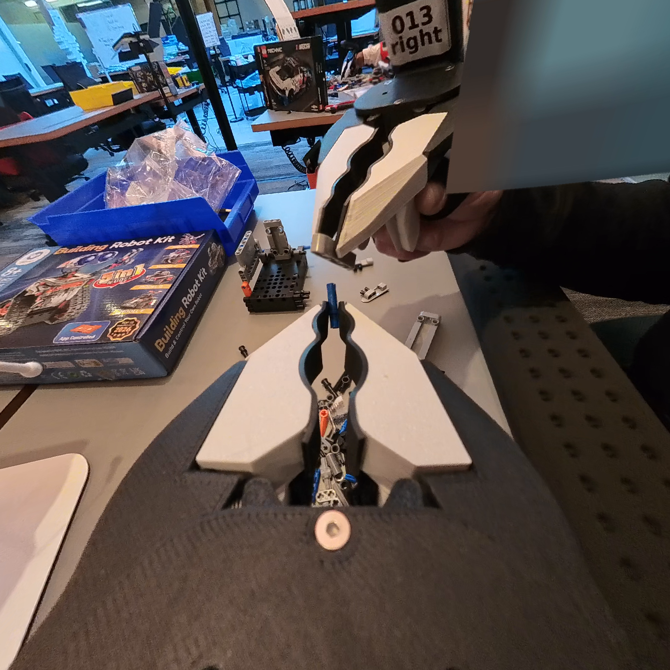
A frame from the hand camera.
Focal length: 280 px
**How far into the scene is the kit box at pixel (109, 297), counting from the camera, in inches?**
12.8 inches or so.

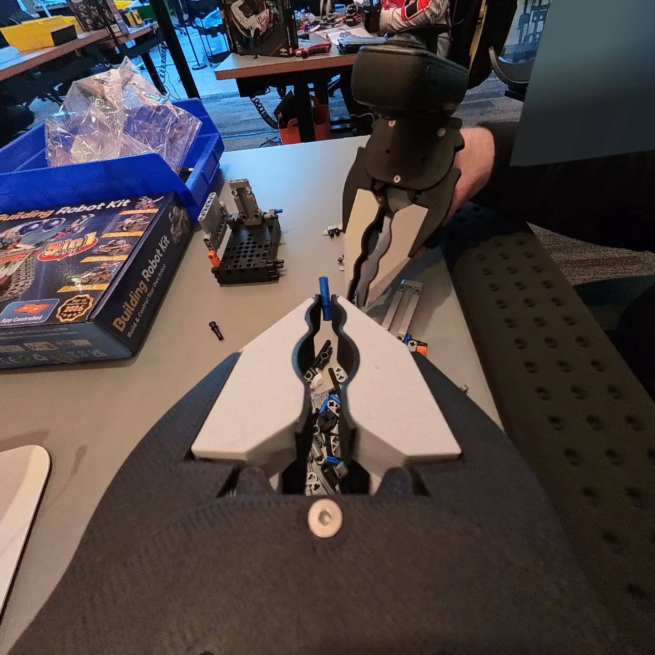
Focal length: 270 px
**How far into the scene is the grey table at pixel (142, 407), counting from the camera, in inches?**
9.8 inches or so.

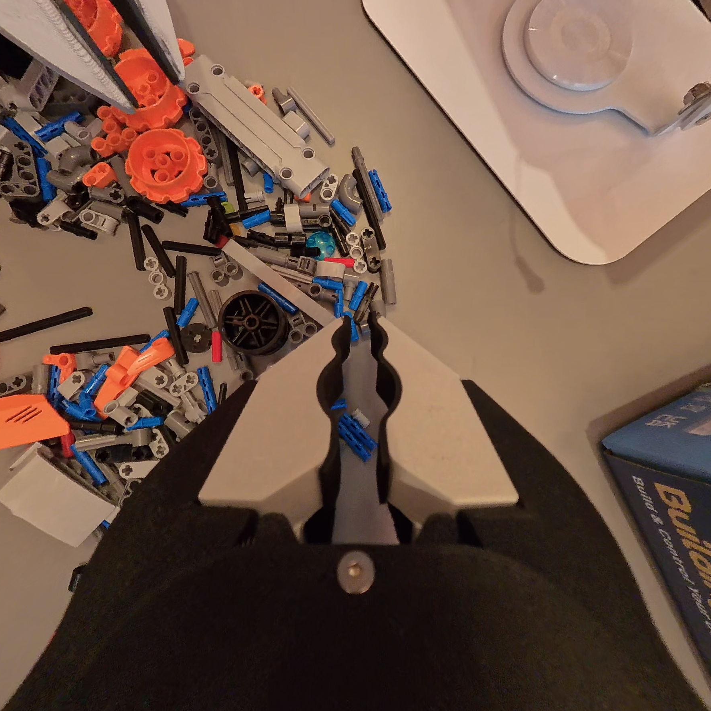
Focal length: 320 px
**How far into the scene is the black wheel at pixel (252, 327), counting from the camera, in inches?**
6.3 inches or so.

